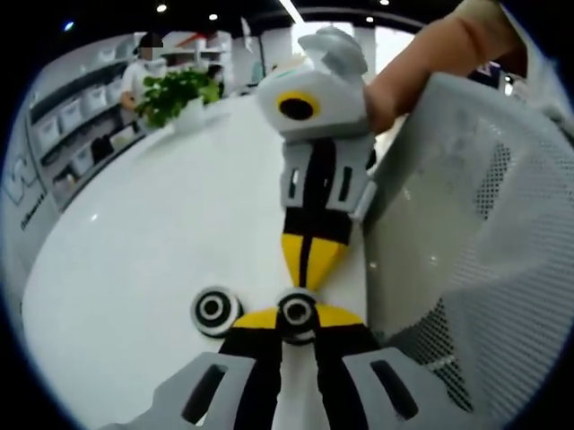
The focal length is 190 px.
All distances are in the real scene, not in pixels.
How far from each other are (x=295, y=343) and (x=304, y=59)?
190 millimetres

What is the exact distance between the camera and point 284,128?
0.134m

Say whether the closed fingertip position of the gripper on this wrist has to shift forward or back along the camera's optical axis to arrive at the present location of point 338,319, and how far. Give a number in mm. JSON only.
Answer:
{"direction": "back", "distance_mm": 27}

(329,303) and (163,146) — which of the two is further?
(163,146)

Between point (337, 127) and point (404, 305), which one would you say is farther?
point (404, 305)

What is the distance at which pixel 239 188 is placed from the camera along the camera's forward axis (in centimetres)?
27.6

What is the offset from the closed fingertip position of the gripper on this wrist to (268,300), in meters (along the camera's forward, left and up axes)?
(0.036, 0.024, -0.009)

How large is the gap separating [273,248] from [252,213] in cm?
6.4

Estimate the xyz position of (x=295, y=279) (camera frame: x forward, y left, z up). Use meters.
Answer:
(0.146, -0.002, -0.047)

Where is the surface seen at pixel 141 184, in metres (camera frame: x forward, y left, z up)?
(0.355, 0.373, 0.091)

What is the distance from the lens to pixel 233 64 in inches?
114.57

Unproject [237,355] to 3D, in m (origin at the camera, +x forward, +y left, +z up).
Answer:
(0.060, 0.022, -0.054)

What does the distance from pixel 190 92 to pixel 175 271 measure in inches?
25.86

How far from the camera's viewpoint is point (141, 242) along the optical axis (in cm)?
21.2

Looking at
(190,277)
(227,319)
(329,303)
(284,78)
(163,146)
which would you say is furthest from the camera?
(163,146)

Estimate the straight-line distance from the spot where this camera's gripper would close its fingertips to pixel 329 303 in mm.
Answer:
41

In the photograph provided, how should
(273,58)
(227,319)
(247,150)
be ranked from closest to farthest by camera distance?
(227,319), (247,150), (273,58)

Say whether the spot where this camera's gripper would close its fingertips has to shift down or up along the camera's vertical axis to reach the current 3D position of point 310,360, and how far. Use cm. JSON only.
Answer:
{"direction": "down", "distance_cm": 4.4}

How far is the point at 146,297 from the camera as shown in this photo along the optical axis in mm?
151

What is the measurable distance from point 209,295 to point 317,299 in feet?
0.278

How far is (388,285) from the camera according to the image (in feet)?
0.591

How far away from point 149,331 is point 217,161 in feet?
1.091

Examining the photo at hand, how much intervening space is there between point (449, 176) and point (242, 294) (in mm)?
225

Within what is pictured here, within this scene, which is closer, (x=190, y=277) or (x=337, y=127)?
(x=337, y=127)

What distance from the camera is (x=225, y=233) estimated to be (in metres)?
0.212

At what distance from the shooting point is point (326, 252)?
132 millimetres

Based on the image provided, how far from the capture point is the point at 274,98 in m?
0.104
